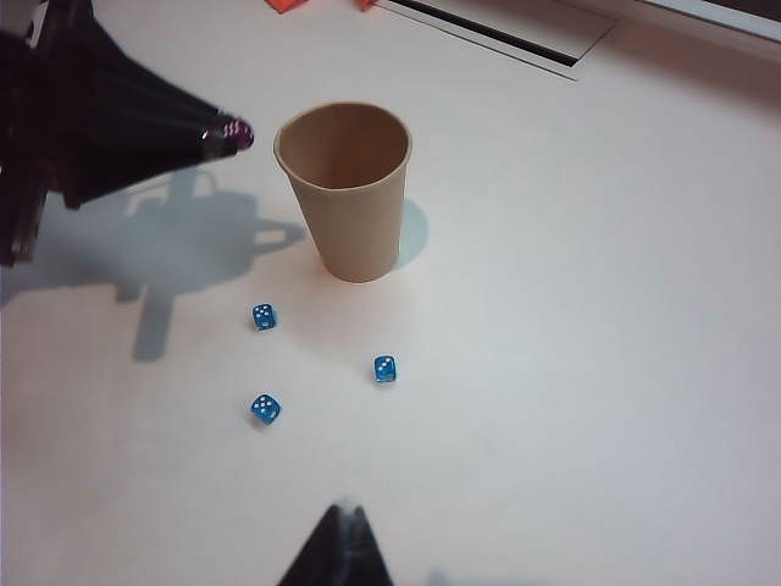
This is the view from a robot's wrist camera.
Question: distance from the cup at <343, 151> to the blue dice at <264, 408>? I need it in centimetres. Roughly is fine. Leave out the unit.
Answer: 16

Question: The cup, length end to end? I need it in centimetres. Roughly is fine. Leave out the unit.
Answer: 10

